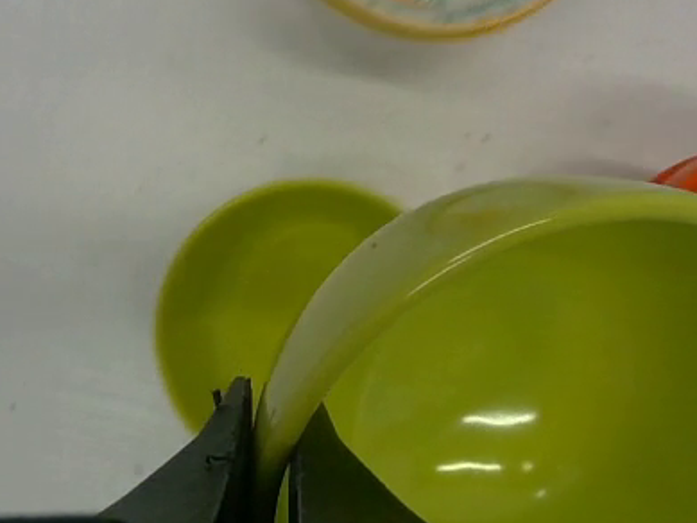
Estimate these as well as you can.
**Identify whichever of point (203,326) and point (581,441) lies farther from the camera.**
Point (203,326)

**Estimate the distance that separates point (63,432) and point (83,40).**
17.1 cm

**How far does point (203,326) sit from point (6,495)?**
12.4 cm

